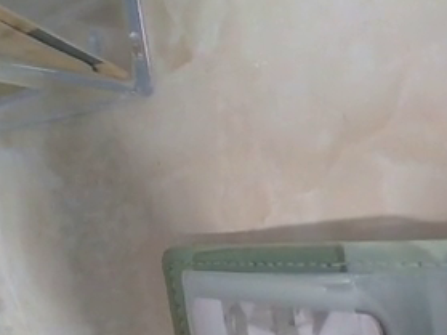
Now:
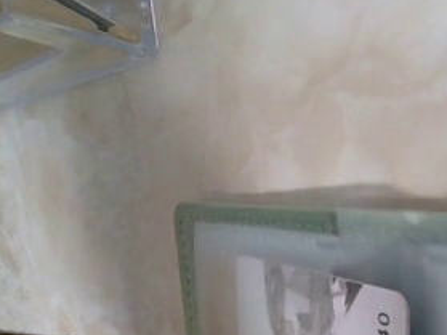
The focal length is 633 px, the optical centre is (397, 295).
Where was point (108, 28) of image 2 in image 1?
[95, 65]
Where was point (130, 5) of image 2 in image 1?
[118, 32]
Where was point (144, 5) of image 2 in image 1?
[135, 36]
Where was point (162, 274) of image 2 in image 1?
[162, 323]
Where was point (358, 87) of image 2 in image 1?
[391, 142]
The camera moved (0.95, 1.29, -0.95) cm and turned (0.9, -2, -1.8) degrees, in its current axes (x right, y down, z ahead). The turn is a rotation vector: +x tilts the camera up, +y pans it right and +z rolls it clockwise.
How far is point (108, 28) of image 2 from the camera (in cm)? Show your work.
In image 1: (95, 65)
Lens distortion: small
Corrected for the turn = (95, 65) rotated by (-0.9, 2, 1.8) degrees = (130, 71)
Parallax in y = 71 − 28 = 43 px
Pixels from centre = 71 − 295 = -224 px
Depth = (focal length × move down − pixels from centre × move ahead) / parallax = (633 × 1.29 − (-224) × (-0.95)) / 43 = (816.57 − 212.8) / 43 = 603.77 / 43 = 14.0 cm
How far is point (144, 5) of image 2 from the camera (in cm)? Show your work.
In image 1: (135, 36)
Lens distortion: small
Corrected for the turn = (135, 36) rotated by (-0.9, 2, 1.8) degrees = (170, 43)
Parallax in y = 43 − 5 = 38 px
Pixels from centre = 43 − 295 = -252 px
Depth = (focal length × move down − pixels from centre × move ahead) / parallax = (633 × 1.29 − (-252) × (-0.95)) / 38 = (816.57 − 239.4) / 38 = 577.17 / 38 = 15.2 cm
